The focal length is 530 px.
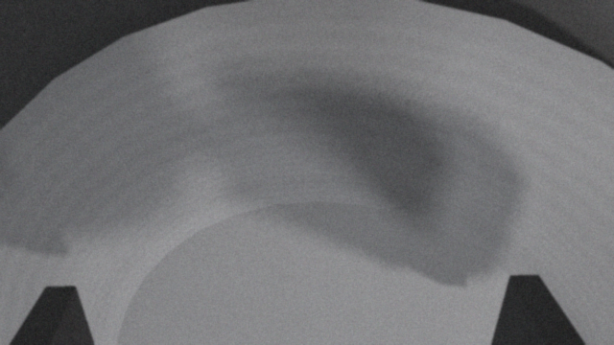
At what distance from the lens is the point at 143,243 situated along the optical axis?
0.130m

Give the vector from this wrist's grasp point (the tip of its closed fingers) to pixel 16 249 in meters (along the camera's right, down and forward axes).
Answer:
(-0.068, -0.010, 0.025)

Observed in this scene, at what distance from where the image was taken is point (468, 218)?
11.6 centimetres

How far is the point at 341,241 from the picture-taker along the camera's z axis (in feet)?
0.408

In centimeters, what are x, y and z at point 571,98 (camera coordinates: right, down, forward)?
(4.8, -1.4, 9.7)

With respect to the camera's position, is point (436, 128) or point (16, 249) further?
point (16, 249)

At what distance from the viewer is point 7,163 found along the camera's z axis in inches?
4.71

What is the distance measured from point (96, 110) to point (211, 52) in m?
0.029

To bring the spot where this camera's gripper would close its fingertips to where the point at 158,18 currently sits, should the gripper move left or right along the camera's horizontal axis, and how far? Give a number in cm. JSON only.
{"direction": "left", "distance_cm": 3.1}

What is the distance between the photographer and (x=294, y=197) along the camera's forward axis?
12.2 centimetres

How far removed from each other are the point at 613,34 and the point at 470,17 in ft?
0.108

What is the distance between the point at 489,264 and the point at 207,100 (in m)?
0.072

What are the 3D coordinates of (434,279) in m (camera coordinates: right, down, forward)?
(0.029, 0.025, 0.124)

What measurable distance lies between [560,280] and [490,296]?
0.016 meters

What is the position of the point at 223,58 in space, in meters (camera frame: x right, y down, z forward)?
(-0.017, -0.022, 0.105)

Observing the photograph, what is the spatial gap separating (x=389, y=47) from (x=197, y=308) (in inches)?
3.21

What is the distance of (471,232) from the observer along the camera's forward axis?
0.385ft

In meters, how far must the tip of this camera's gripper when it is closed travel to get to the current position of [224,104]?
0.046

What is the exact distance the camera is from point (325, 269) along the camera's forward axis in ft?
0.418

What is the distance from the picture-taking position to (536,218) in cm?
11.0

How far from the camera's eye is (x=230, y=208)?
0.125 meters
